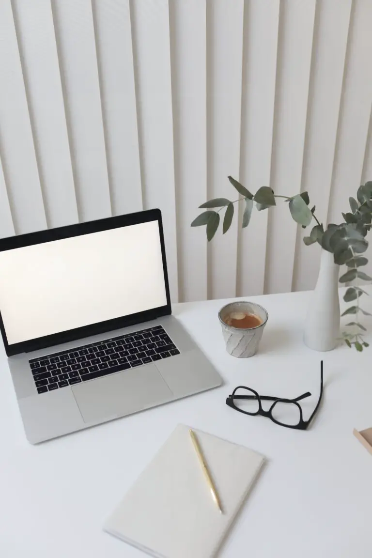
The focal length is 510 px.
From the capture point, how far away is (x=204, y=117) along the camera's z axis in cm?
147

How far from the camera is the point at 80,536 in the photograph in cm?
67

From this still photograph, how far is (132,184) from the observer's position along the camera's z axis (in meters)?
1.53

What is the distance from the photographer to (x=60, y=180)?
1489mm

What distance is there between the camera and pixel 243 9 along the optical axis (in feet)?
4.49

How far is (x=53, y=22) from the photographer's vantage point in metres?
1.29

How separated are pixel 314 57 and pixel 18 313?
3.61ft

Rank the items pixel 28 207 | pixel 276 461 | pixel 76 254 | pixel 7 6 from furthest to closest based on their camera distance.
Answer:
pixel 28 207 → pixel 7 6 → pixel 76 254 → pixel 276 461

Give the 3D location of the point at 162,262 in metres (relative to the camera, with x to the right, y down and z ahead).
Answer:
(-0.05, -0.04, 1.08)

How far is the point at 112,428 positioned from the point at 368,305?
665mm

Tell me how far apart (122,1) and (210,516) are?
47.5 inches

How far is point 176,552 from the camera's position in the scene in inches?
25.2

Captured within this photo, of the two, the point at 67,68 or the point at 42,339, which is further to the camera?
the point at 67,68

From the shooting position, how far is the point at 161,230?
3.47 feet

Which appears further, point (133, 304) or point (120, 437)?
point (133, 304)

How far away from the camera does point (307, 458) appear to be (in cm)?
77

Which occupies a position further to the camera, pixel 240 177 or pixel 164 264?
pixel 240 177

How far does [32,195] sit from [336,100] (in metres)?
0.94

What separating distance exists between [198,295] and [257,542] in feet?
3.75

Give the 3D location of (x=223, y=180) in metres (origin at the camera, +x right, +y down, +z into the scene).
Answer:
(0.12, -0.30, 1.58)

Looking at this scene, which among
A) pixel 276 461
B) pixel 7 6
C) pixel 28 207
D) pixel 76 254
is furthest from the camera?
pixel 28 207

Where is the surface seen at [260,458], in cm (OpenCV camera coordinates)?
(11, 27, 77)

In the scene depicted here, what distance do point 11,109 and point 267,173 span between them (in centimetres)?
76
